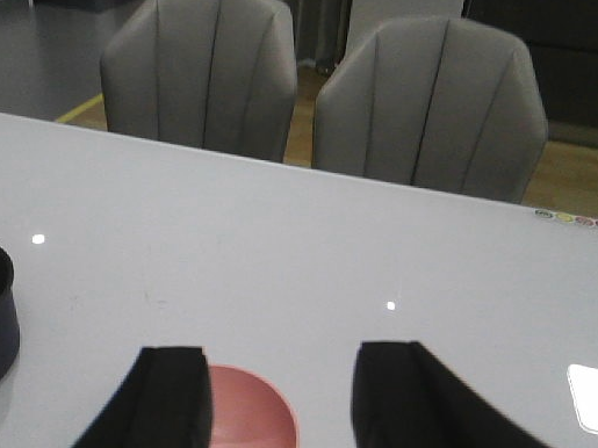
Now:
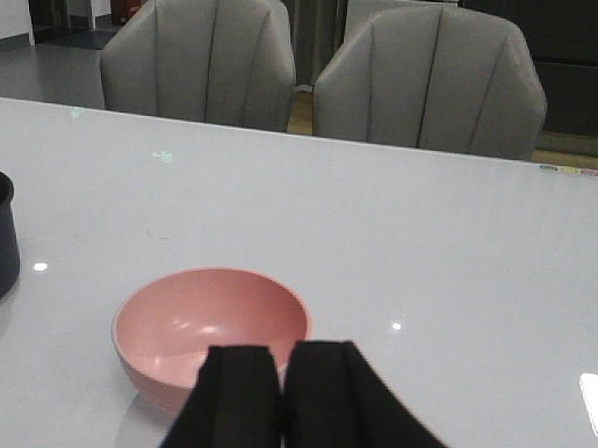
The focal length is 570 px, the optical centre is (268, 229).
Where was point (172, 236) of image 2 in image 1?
[168, 297]
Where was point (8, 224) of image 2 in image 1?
[9, 308]
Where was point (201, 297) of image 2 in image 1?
hidden
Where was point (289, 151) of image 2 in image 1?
[287, 188]
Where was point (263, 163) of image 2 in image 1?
[260, 203]
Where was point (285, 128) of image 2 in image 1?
[285, 139]
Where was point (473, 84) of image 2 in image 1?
[475, 103]
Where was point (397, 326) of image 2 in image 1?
hidden
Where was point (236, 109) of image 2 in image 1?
[236, 114]
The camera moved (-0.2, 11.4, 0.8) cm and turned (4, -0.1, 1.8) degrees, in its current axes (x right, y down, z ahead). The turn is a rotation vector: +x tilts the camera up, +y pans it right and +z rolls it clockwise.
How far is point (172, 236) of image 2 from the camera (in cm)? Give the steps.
Same point in image 1: (168, 297)
Lens distortion: small
With the camera's turn undone = (168, 297) rotated by (-4, 0.1, -1.8) degrees = (171, 341)
Parallax in y = 341 - 236 = 105 px
Pixels from centre = 341 - 229 = 112 px
Depth = (focal length * move down - pixels from centre * move ahead) / parallax = (570 * 11.4 - 112 * 0.8) / 105 = (6498 - 89.6) / 105 = 6408.4 / 105 = 61.0 cm
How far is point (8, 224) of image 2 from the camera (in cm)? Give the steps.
Same point in image 1: (9, 308)
Lens distortion: small
With the camera's turn undone = (9, 308) rotated by (-4, 0.1, -1.8) degrees = (10, 357)
Parallax in y = 357 - 224 = 133 px
Pixels from centre = 357 - 229 = 128 px
Depth = (focal length * move down - pixels from centre * move ahead) / parallax = (570 * 11.4 - 128 * 0.8) / 133 = (6498 - 102.4) / 133 = 6395.6 / 133 = 48.1 cm
